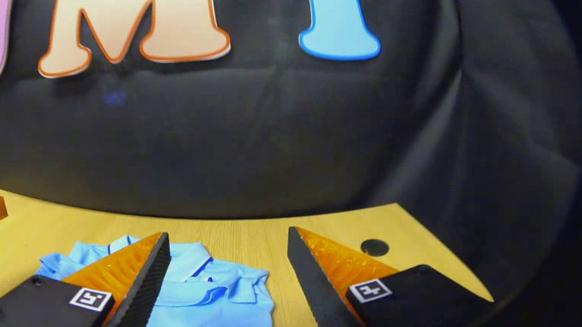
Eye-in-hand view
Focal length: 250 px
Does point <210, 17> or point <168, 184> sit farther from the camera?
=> point <168, 184>
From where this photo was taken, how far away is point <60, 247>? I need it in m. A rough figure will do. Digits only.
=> 0.25
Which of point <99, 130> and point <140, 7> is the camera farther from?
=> point <99, 130>
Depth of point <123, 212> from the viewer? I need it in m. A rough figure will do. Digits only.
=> 0.39
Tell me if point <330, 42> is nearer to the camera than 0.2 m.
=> nope
